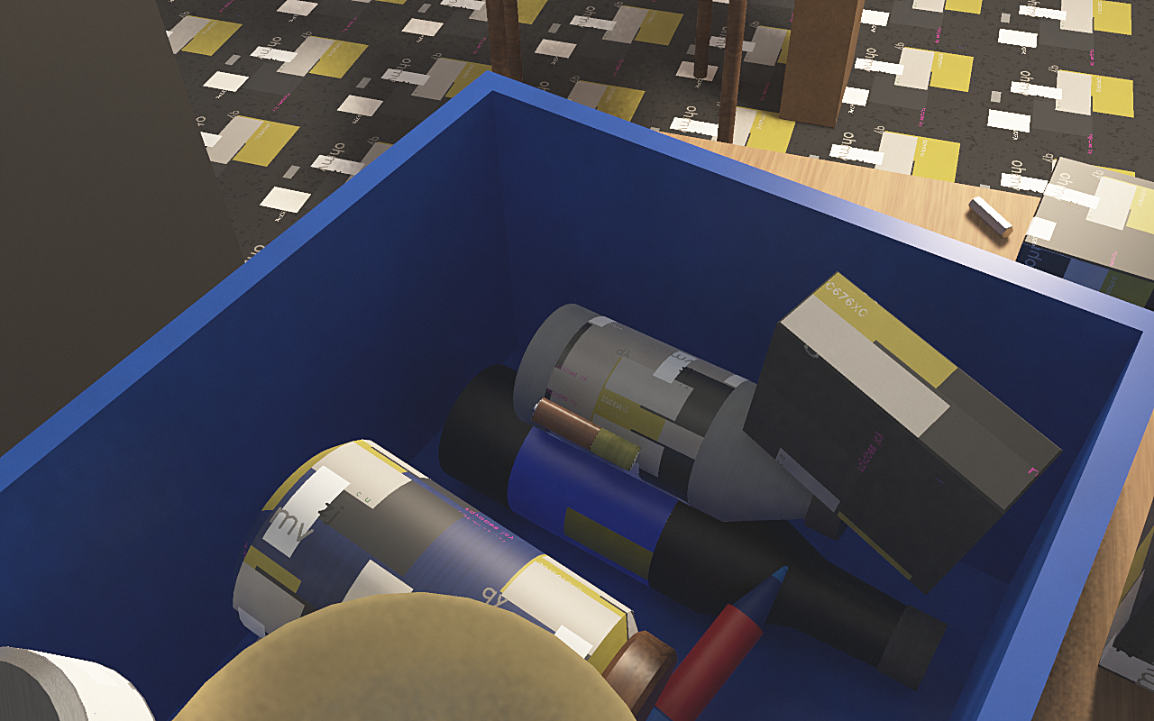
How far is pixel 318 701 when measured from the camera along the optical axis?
1.030 ft

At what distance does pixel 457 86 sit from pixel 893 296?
1900mm

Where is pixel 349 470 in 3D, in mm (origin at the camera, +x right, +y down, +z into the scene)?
(-74, 36, 349)

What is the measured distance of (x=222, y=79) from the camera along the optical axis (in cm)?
224.2

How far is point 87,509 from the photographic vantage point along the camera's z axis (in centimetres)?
36.6

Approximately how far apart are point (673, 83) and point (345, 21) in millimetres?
764

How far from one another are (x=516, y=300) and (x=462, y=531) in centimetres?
24.2

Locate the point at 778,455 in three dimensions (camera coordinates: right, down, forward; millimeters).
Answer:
(74, 35, 396)

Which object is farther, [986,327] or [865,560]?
[865,560]

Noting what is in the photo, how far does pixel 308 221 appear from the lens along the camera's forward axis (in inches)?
16.37

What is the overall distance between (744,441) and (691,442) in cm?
2.0

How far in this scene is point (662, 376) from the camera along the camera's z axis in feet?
1.40

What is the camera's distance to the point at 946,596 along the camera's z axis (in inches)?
19.14

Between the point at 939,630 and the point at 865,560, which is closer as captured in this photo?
the point at 939,630

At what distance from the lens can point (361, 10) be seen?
7.933ft

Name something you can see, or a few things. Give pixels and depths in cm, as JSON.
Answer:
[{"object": "bottle", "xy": [673, 535], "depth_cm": 44.9}]

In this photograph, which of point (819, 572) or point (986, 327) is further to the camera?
point (819, 572)

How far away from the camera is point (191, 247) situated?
923 millimetres
